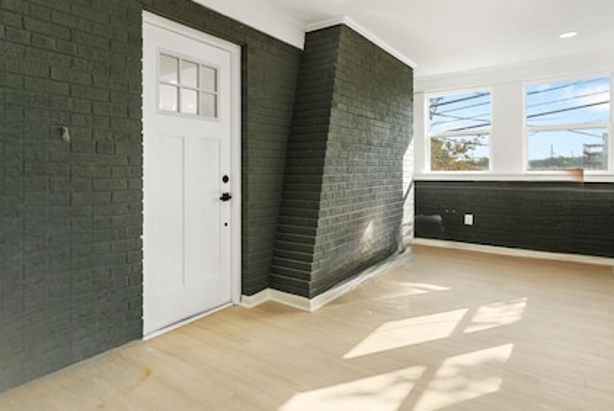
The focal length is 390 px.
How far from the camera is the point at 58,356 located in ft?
7.30

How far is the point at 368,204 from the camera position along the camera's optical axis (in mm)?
4553

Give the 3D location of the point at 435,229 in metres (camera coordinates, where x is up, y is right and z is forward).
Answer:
(-0.35, 1.97, 6.14)

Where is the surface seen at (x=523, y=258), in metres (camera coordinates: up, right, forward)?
(-0.69, 2.89, 5.45)

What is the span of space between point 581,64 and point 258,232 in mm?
4775

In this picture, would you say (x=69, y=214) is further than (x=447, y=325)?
No

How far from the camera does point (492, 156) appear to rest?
5.78m

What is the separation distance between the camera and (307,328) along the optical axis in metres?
3.06

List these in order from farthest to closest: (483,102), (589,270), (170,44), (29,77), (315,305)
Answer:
(483,102), (589,270), (315,305), (170,44), (29,77)

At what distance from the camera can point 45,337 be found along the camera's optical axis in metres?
2.15

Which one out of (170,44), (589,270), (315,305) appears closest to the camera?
(170,44)

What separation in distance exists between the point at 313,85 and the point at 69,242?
261cm

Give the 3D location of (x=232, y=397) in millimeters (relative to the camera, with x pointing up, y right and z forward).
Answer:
(-1018, -410, 2120)

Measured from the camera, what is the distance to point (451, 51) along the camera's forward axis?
16.1 feet

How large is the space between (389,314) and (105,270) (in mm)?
2244

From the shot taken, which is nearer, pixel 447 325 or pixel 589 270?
pixel 447 325

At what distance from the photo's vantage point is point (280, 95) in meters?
3.74

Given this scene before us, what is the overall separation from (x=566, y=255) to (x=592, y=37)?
8.85 ft

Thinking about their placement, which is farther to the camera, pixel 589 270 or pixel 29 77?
pixel 589 270

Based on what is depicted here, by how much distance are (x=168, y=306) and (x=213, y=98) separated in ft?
5.65

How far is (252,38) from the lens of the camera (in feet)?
11.0

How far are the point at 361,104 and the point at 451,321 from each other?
91.7 inches

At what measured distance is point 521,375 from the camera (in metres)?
2.43
